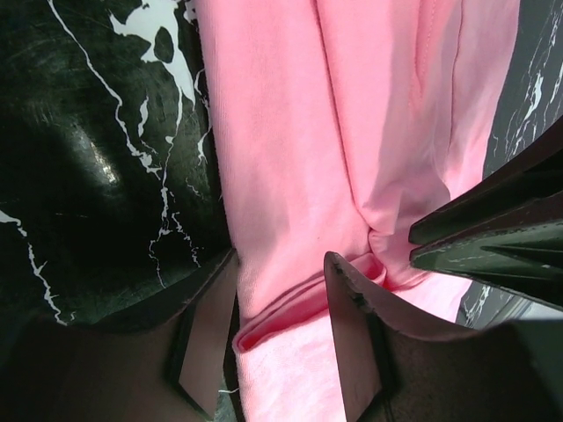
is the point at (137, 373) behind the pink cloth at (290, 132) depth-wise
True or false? false
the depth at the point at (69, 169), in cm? Somewhere near 10.1 cm.
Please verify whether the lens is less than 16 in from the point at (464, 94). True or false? true
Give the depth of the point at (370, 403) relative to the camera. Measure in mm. Maybe 75 mm.
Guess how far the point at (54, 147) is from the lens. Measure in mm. Close to 97 mm.
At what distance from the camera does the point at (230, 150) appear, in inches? Approximately 5.1 in.
